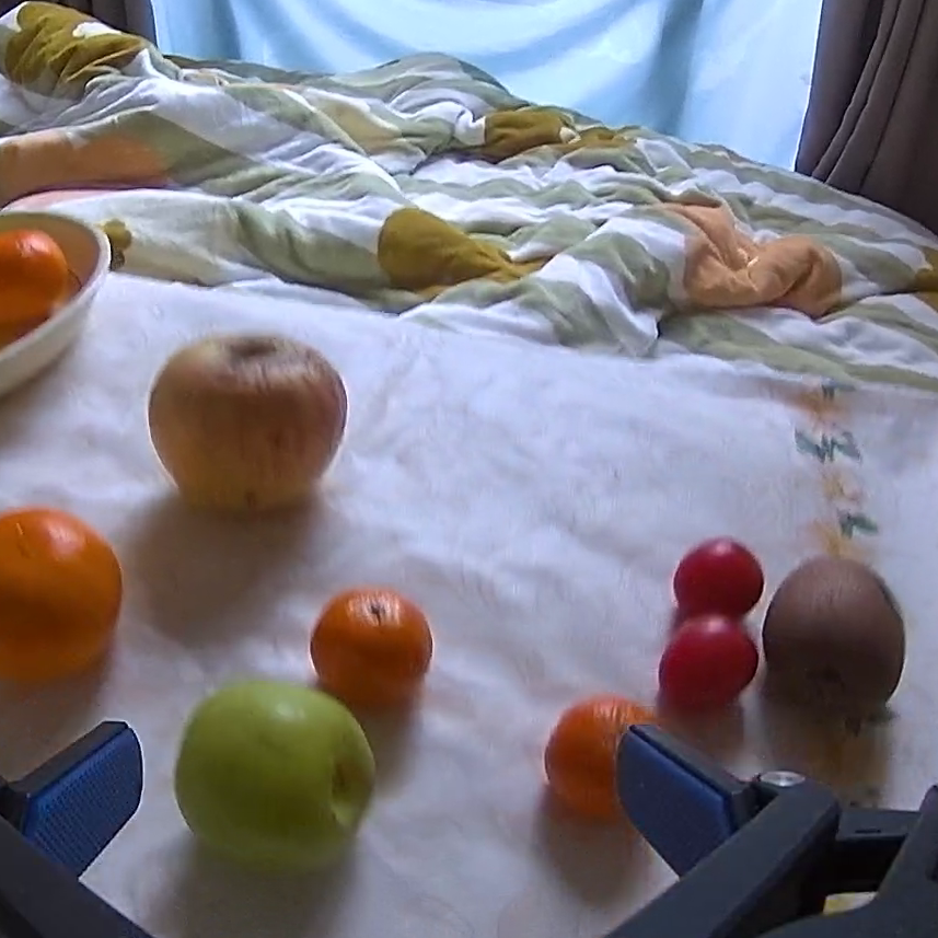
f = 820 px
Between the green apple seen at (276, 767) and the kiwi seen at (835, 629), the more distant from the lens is the kiwi.
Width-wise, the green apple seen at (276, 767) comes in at 49 mm.
